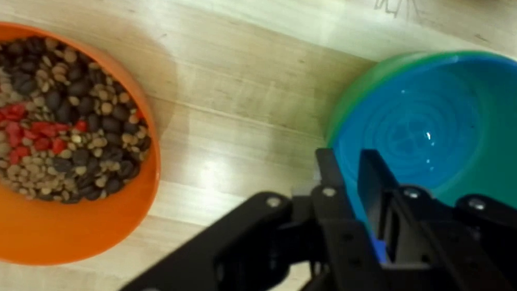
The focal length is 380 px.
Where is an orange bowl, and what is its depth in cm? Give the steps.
Pixel: (52, 234)
Edges: (54, 35), (54, 264)
Size in the image = 264 - 35 = 229 px
True size ≈ 11.3 cm
Depth = focal length × true size / size in the image = 380 × 11.3 / 229 = 18.8 cm
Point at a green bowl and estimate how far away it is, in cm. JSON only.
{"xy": [457, 119], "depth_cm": 22.9}
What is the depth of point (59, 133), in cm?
19.6
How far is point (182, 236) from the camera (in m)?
0.25
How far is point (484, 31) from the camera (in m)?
0.22
